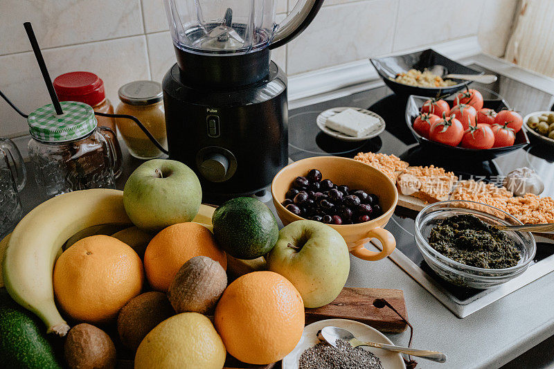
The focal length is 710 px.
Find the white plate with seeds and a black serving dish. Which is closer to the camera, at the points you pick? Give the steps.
White plate with seeds: pixel (355, 330), depth ≈ 71.2 cm
Black serving dish: pixel (458, 150), depth ≈ 96.5 cm
Depths: 71.2 < 96.5
Closer to the camera: white plate with seeds
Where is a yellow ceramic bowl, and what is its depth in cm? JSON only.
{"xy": [352, 180], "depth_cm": 86.7}
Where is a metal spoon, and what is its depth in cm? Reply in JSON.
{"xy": [355, 343], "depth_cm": 69.7}
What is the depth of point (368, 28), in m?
1.197
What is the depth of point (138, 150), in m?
0.973
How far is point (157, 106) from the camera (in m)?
0.937
